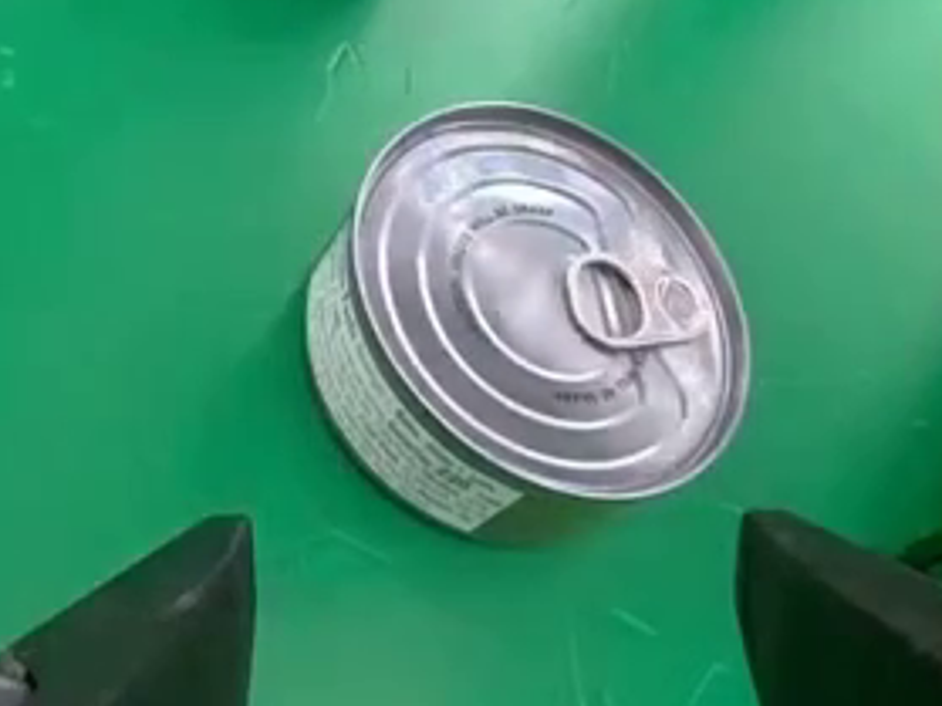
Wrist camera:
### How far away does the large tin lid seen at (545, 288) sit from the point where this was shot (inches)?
Roughly 8.2 in from the viewpoint.

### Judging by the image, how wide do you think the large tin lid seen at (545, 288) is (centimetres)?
8.4 cm wide.

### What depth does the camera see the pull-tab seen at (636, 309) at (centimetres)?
Close to 21.6 cm.

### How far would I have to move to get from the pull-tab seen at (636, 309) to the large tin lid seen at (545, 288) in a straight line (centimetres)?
My estimate is 2.1 cm.

